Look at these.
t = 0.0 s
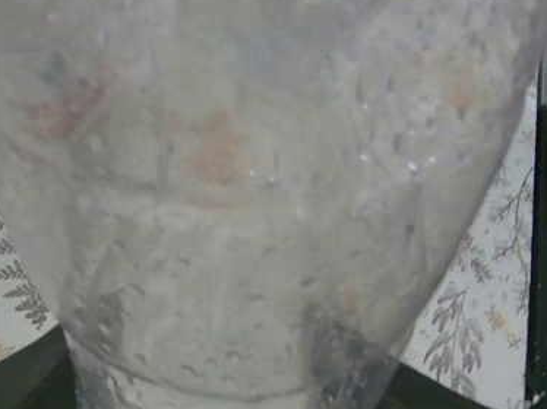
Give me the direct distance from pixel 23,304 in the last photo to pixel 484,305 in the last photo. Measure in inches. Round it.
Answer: Somewhere around 12in.
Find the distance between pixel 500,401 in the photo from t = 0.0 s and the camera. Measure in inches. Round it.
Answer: I'd estimate 14in.
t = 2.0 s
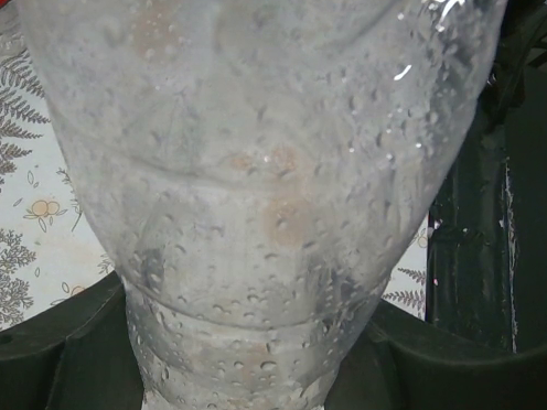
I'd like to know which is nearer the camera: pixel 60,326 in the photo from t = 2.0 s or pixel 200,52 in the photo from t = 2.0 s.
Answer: Pixel 200,52 in the photo from t = 2.0 s is the nearer one.
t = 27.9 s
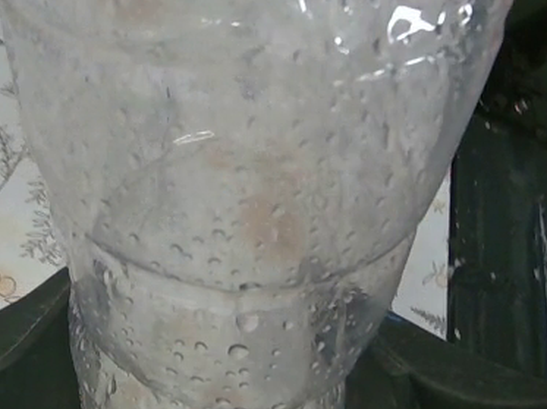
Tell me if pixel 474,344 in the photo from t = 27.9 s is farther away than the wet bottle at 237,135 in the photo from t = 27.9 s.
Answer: yes
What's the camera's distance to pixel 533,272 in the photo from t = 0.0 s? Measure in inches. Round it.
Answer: Somewhere near 17in.
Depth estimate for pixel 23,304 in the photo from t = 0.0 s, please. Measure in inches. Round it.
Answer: Estimated at 13in.
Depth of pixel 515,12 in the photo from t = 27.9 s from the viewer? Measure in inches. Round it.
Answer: 18in or so.
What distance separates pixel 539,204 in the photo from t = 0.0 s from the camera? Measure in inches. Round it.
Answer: That's 18in.
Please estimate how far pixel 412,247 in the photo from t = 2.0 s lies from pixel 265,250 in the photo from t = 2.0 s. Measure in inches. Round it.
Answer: roughly 11in
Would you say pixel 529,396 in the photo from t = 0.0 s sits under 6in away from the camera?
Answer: no
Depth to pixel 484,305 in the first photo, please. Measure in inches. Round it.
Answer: 16in or so.
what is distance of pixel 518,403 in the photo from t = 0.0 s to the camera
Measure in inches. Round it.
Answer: I'd estimate 14in.
